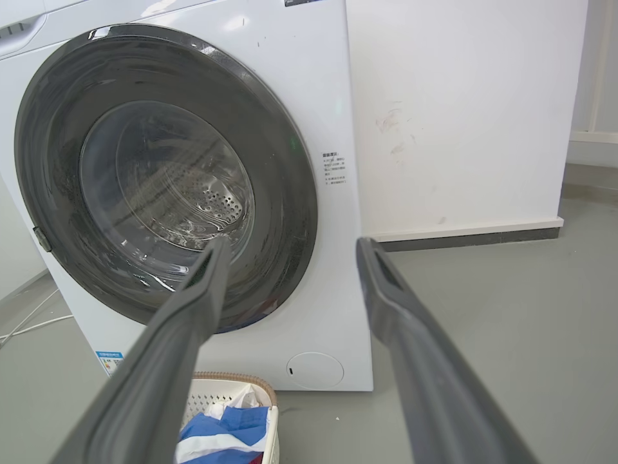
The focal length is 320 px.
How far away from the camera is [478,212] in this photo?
1.094m

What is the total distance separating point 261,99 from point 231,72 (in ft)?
0.149

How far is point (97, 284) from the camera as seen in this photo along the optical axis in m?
0.544

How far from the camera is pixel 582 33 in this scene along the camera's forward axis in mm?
837

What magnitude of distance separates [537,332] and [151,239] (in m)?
0.883

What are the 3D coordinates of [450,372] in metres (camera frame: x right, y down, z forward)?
(0.029, 0.029, 0.066)

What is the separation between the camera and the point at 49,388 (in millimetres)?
789

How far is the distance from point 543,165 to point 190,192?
3.433ft

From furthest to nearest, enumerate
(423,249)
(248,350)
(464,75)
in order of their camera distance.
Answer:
(423,249) > (464,75) > (248,350)

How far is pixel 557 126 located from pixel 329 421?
1021 mm

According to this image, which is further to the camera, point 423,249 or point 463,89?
point 423,249

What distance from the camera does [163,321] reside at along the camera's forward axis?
7.5 centimetres

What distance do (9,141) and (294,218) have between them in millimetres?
486

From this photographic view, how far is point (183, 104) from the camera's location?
1.357 ft

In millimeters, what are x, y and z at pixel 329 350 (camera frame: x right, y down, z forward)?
(38, 226, 612)

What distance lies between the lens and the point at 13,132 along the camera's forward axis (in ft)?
1.530

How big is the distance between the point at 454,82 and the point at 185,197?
2.710ft

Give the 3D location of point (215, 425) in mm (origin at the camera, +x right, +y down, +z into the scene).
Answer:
(-159, 330, 531)

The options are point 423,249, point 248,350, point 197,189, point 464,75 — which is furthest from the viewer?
point 423,249

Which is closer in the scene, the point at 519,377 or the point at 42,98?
the point at 42,98

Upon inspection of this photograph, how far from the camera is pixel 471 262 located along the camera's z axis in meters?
1.056

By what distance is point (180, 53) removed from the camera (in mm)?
368

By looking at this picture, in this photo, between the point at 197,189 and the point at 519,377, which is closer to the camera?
the point at 197,189
